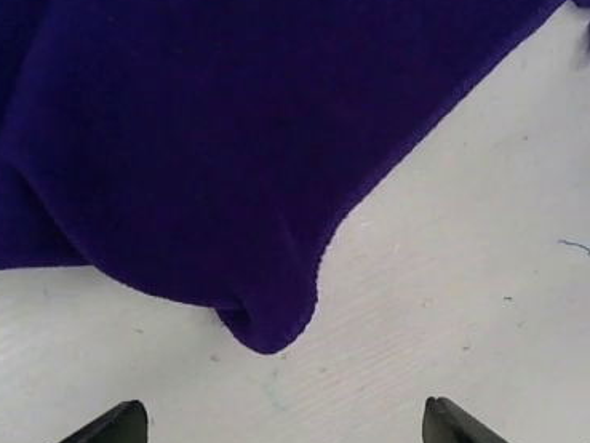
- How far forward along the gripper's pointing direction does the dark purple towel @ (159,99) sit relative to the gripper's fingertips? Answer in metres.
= 0.110
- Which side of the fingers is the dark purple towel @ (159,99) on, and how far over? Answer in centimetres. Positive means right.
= -4.5
